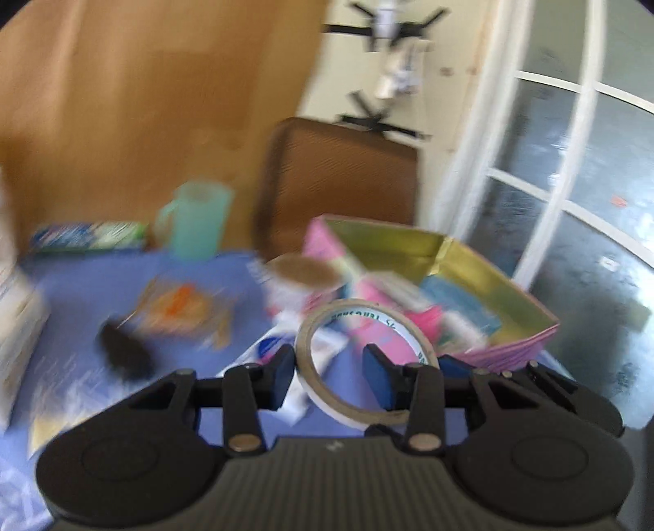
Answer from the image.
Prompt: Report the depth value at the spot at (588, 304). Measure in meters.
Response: The depth is 0.42 m.

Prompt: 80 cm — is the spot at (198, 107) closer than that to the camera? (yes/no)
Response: Yes.

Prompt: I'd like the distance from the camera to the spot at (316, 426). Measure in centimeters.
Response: I'd estimate 23 cm.

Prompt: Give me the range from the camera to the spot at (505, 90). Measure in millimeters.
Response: Roughly 540 mm from the viewpoint.

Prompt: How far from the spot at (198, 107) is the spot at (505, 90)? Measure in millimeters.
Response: Approximately 666 mm.

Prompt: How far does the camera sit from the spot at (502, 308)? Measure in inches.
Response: I'd estimate 18 in.

